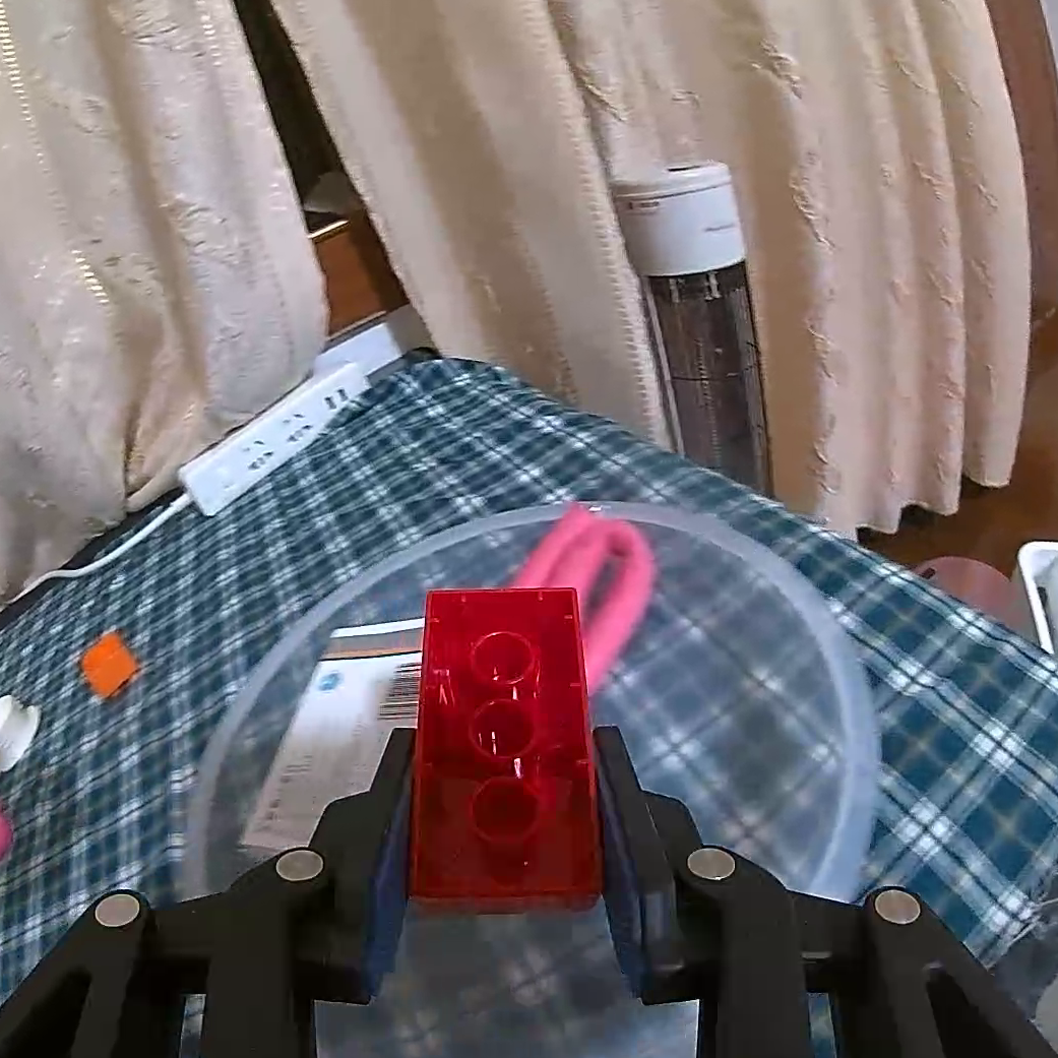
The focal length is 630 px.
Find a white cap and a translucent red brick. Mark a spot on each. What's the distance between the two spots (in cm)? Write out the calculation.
White cap: pixel (3, 733), depth: about 31.4 cm
Translucent red brick: pixel (504, 763), depth: about 10.5 cm
Difference in the image plane: about 35.0 cm
Depth difference = 31.4 - 10.5 = 20.9 cm
Distance = sqrt(difference in the image plane^2 + depth difference^2) = sqrt(35.0^2 + 20.9^2) = 40.8 cm
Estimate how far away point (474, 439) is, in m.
0.411
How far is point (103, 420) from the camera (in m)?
0.459
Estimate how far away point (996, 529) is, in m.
1.066
